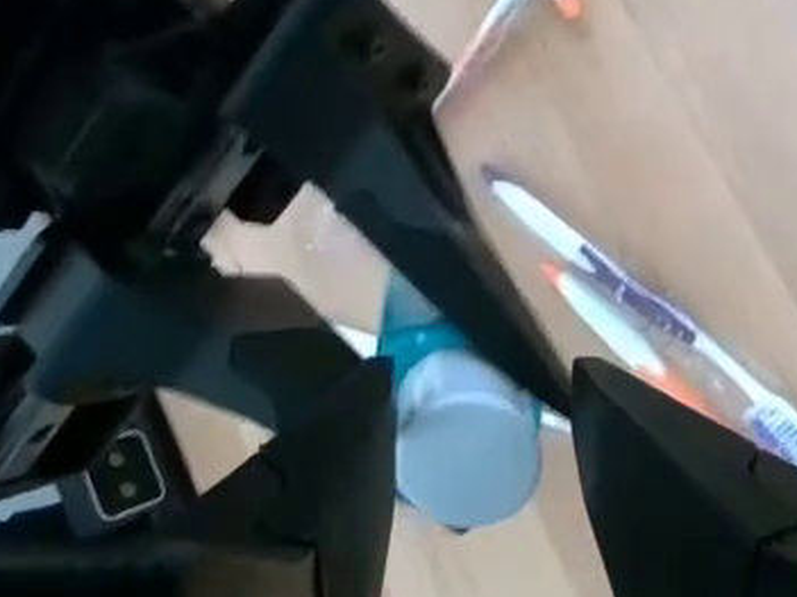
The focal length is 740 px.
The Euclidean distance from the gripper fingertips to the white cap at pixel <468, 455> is 1.2 cm.
